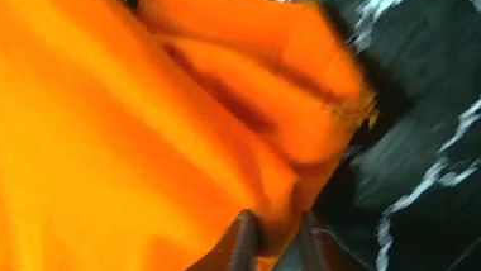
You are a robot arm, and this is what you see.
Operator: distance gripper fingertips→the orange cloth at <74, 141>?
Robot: 7.9 cm
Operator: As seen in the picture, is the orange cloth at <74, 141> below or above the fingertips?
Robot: above
